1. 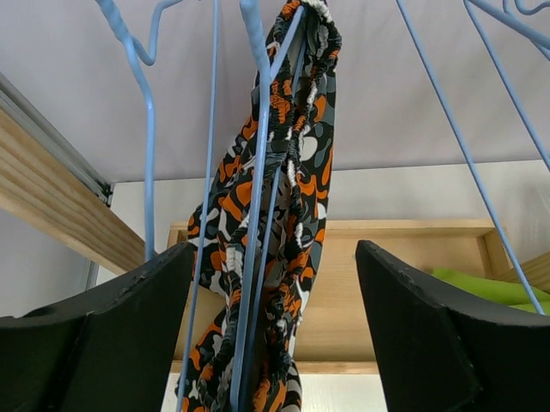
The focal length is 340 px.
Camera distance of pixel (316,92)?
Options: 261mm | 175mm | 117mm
261mm
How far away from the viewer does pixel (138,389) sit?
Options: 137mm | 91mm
91mm
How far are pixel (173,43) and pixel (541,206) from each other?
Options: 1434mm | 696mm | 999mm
696mm
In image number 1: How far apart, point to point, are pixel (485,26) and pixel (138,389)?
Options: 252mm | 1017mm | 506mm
506mm
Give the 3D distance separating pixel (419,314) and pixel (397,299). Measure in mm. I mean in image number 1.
15mm.
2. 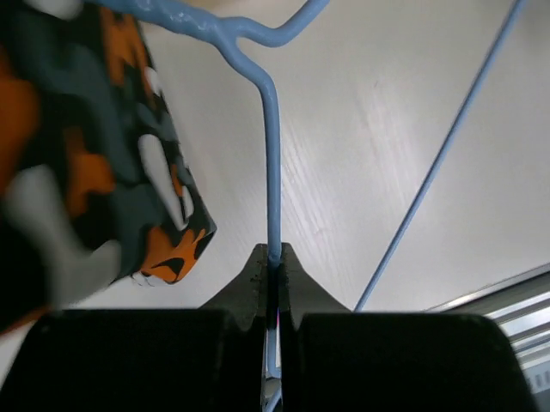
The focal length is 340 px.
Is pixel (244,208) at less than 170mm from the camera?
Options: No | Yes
No
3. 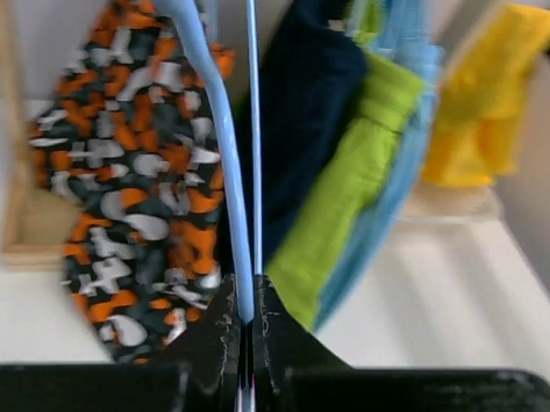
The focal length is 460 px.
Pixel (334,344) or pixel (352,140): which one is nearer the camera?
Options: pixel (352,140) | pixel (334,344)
pixel (352,140)
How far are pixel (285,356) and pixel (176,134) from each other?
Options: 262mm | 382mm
382mm
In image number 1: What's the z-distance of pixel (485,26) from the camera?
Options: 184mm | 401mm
401mm
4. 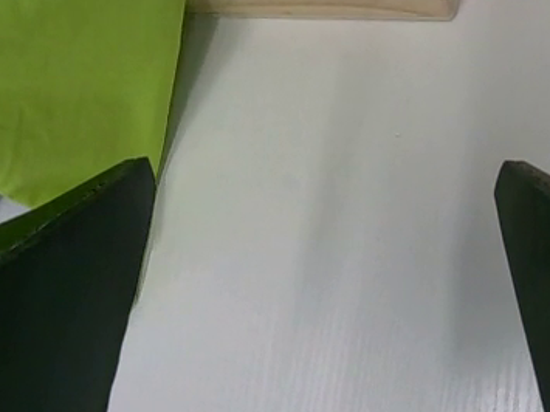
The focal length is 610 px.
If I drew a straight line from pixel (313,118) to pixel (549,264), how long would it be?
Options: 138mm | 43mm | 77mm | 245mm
245mm
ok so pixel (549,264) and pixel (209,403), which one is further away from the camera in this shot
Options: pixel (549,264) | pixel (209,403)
pixel (209,403)
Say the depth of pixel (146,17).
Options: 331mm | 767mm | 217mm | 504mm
331mm
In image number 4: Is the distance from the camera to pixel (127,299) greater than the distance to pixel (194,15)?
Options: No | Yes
No
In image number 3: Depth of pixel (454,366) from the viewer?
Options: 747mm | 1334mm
747mm
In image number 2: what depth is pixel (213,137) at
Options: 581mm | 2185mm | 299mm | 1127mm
299mm
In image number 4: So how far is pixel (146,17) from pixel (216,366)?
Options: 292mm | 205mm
205mm
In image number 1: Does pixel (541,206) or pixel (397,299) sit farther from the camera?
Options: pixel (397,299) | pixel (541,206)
pixel (541,206)
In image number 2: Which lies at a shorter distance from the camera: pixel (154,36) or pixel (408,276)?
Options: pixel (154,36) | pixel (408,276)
pixel (154,36)
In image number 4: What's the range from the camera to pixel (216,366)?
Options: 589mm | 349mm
349mm
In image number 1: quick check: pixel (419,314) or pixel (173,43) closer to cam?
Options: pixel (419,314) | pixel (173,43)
pixel (419,314)
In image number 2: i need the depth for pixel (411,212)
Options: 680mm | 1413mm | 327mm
327mm
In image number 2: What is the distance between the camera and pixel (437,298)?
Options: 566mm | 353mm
353mm
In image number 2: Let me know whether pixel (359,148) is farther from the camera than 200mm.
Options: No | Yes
Yes
